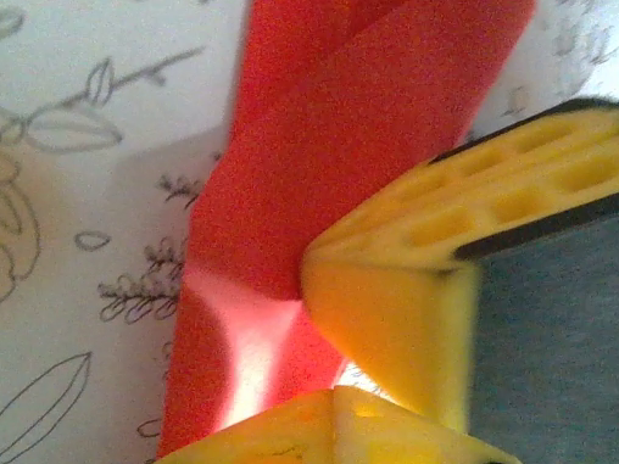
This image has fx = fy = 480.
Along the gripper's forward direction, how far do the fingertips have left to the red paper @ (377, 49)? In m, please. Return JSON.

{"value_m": 0.031}

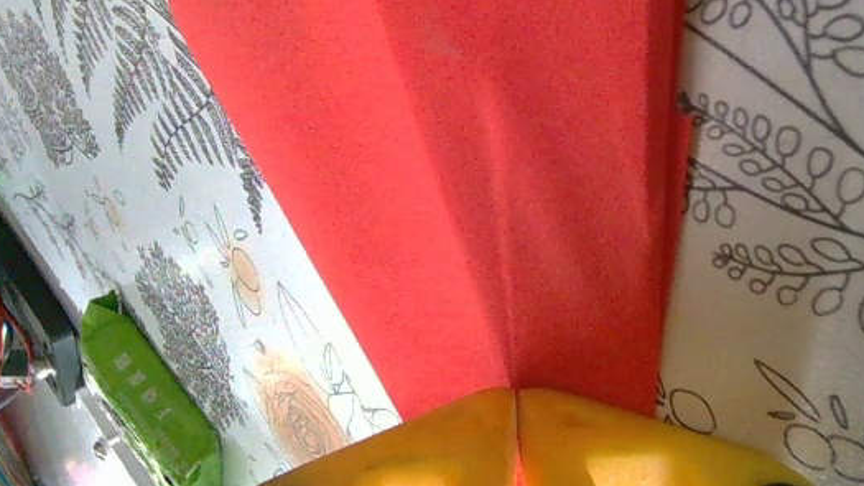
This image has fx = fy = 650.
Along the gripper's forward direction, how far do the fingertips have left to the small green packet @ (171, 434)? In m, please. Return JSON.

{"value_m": 0.075}

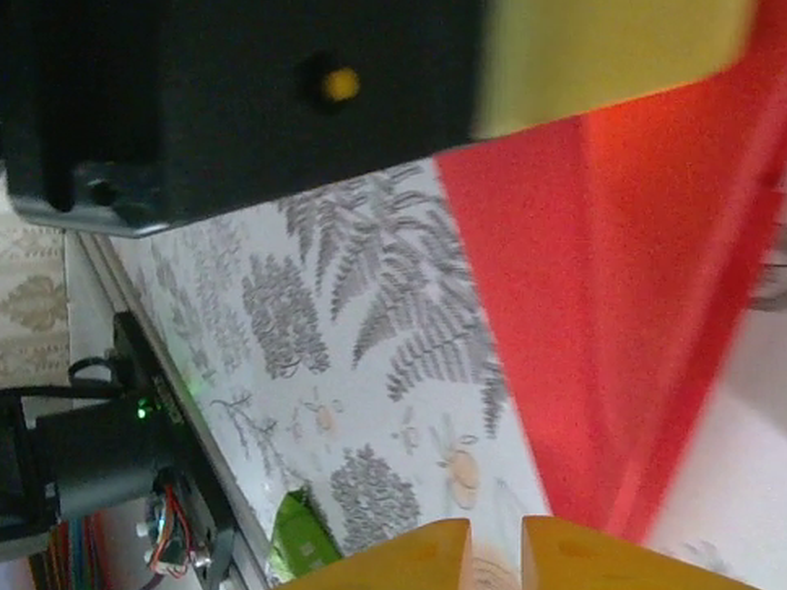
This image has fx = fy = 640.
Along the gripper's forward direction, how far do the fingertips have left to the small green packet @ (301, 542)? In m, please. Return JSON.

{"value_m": 0.113}

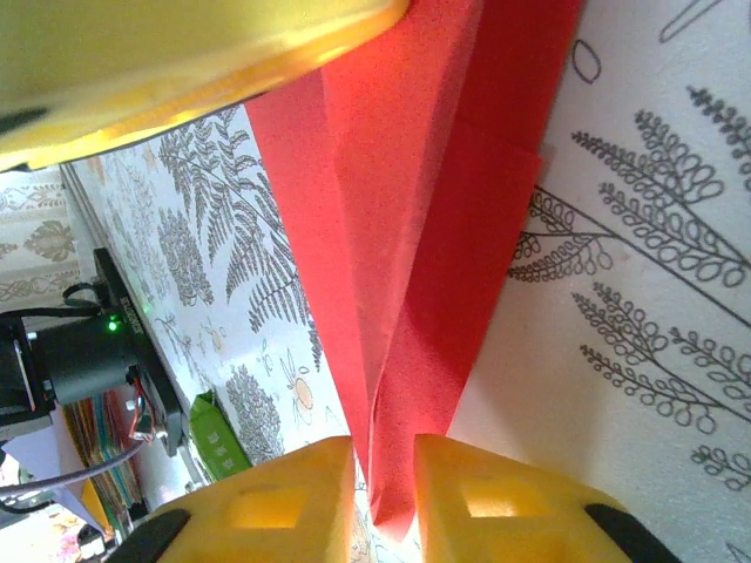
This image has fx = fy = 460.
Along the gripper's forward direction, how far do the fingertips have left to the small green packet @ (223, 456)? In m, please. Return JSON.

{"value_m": 0.094}

